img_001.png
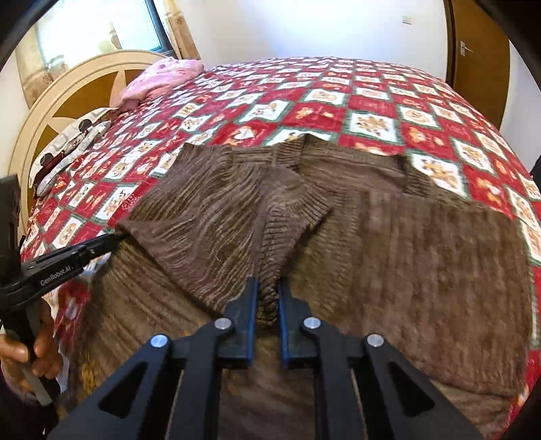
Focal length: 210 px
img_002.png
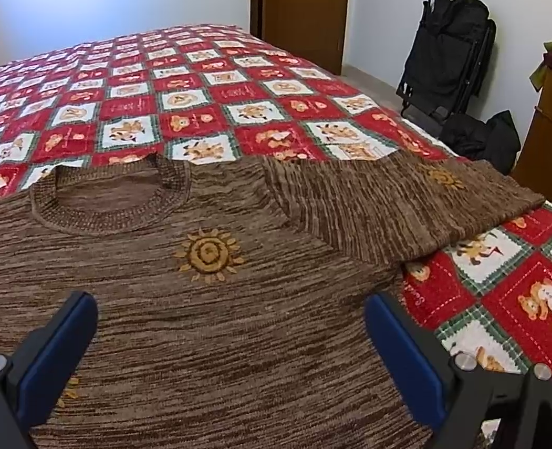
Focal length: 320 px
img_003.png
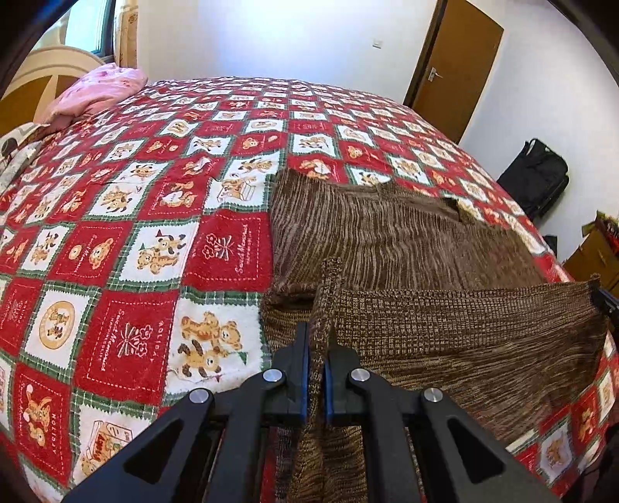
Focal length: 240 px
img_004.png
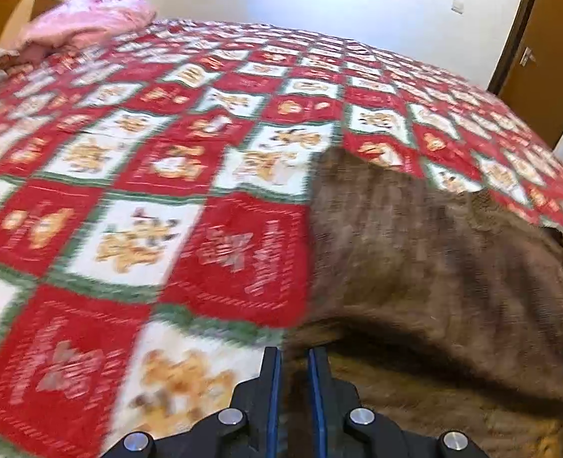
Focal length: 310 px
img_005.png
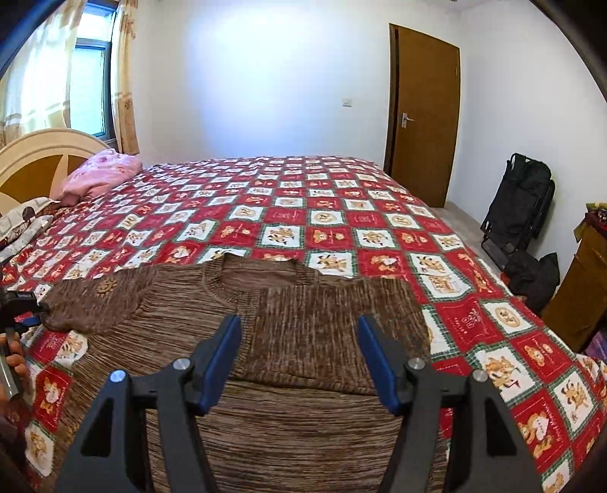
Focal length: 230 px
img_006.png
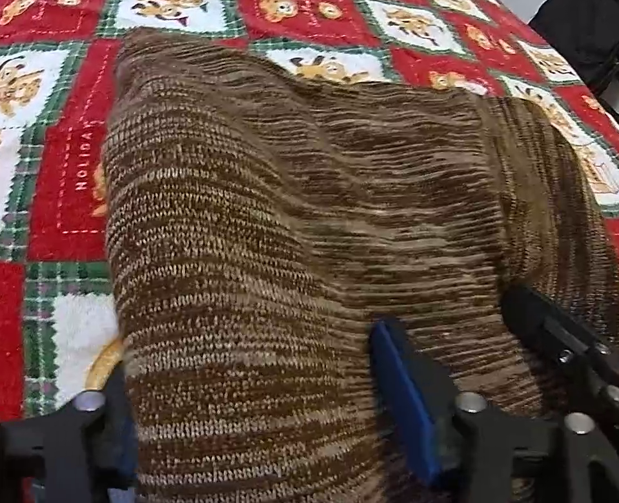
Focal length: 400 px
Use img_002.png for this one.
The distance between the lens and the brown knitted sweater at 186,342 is 19.0 centimeters.
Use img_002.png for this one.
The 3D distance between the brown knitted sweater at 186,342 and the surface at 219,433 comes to 6.3 centimeters.
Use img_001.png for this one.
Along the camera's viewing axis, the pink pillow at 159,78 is 86.3 centimeters out.
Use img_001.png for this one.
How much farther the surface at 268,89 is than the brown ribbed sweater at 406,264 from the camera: 31.4 centimeters.
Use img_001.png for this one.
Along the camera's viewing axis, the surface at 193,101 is 52.1 centimeters out.
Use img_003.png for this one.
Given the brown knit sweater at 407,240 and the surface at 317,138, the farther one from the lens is the surface at 317,138.
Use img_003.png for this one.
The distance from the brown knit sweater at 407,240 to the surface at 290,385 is 21.5 centimeters.
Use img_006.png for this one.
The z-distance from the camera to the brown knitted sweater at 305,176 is 11.8 centimeters.
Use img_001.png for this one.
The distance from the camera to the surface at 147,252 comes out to 17.2 centimeters.
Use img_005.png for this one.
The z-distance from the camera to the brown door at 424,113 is 174.8 centimeters.
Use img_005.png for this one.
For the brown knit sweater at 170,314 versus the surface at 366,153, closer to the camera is the brown knit sweater at 170,314.
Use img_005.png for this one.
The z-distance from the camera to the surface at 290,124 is 193.0 centimeters.
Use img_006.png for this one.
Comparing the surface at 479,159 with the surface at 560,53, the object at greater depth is the surface at 560,53.
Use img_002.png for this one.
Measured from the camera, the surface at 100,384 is 16.0 centimeters away.
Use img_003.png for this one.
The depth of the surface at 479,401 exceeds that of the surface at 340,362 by 3.9 centimeters.
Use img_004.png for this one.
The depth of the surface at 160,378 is 11.6 centimeters.
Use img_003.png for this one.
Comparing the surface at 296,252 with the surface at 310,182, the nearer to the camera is the surface at 296,252.
